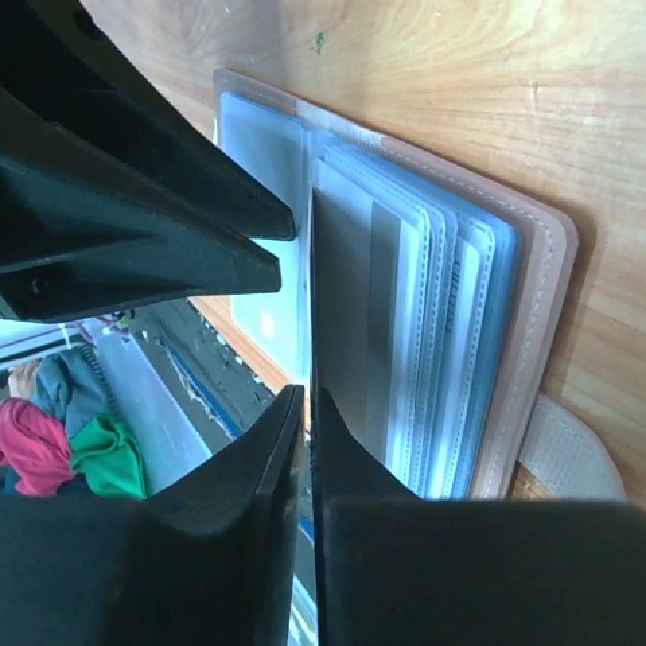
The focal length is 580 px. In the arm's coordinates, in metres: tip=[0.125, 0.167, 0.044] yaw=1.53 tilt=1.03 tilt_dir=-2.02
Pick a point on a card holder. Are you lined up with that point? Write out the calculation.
Card holder: at (469, 323)
Going straight down, the gripper lands at: (369, 371)
Offset right in the image ~ 0.032 m
Offset up in the image ~ 0.030 m
Image right, in the arm's axes = (cos(yaw), sin(yaw)) = (cos(1.53), sin(1.53)) = (0.041, 0.999)
Image up, in the arm's axes = (-sin(yaw), cos(yaw)) = (-0.999, 0.041)
Move = offset right * image right + offset up * image up = 0.032 * (0.041, 0.999) + 0.030 * (-0.999, 0.041) = (-0.029, 0.033) m
New position = tip + move = (0.125, 0.167) + (-0.029, 0.033) = (0.096, 0.200) m
Length of the move = sqrt((-0.029)**2 + 0.033**2) = 0.044 m
Lined up (within 0.02 m)? 0.044 >= 0.02, so no
